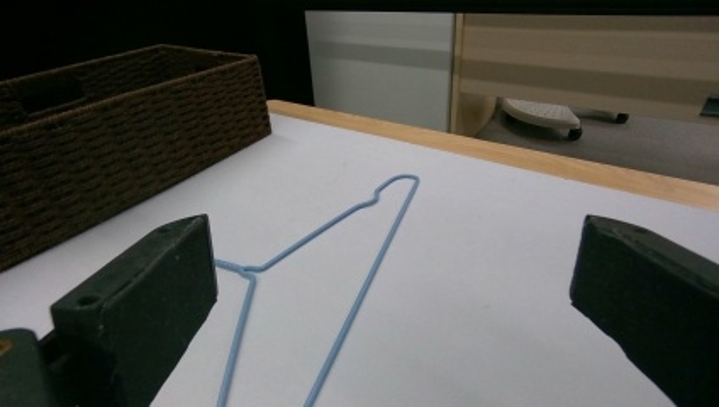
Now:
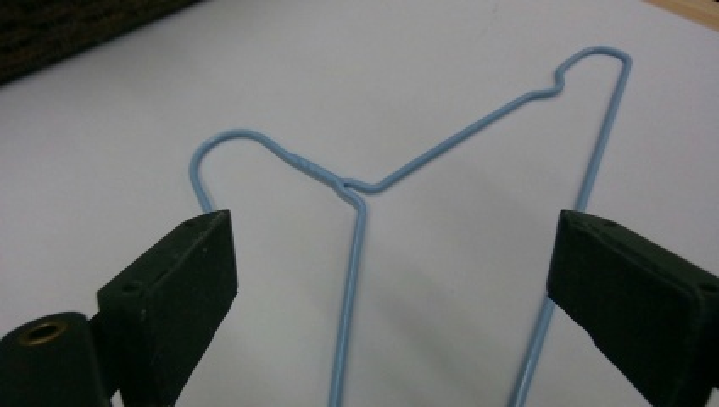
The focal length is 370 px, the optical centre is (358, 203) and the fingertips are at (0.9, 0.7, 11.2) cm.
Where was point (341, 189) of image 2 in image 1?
[242, 272]
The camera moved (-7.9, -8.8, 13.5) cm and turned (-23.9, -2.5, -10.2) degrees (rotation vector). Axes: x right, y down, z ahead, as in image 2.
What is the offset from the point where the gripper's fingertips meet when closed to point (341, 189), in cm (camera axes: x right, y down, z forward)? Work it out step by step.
Same point in image 1: (242, 272)
Lens distortion: small
With the camera's turn undone = (242, 272) rotated by (23.9, 2.5, 10.2) degrees = (261, 95)
Shift in y = 95 − 189 = -94 px
Pixels from centre = 95 − 203 = -108 px
Depth = (focal length × move down − pixels from centre × move ahead) ÷ shift = (370 × (-8.8) − (-108) × 13.5) ÷ (-94) = (-3256 − (-1458)) ÷ (-94) = -1798 ÷ (-94) = 19.1 cm
Right of the camera = (x − centre x) × depth ÷ focal length = (341 − 358) × 19.1 ÷ 370 = -0.9 cm
Down from the camera = (y − centre y) × depth ÷ focal length = (189 − 203) × 19.1 ÷ 370 = -0.7 cm
From the fingertips = (right, down, depth) − fingertips = (-0.9, -0.7, 19.1) − (0.9, 0.7, 11.2) = (-1.8, -1.4, 7.9) cm
If I closed now, would that point be between the fingertips? no
